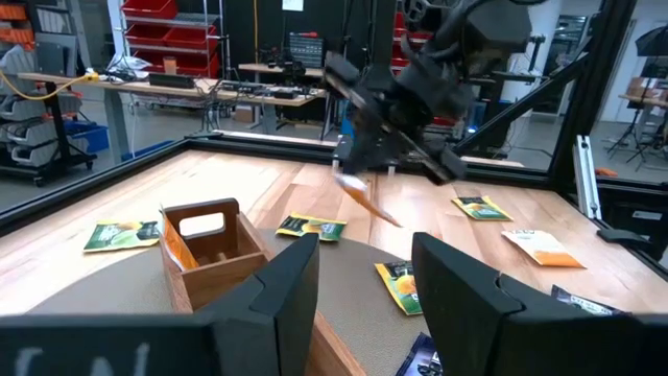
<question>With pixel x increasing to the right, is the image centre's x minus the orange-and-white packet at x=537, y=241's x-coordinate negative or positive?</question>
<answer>negative</answer>
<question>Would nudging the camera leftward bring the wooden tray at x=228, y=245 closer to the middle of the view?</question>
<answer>yes</answer>
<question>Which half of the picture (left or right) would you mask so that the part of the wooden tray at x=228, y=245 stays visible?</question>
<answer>right</answer>
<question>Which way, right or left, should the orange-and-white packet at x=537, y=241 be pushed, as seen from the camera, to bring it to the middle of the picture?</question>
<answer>left</answer>
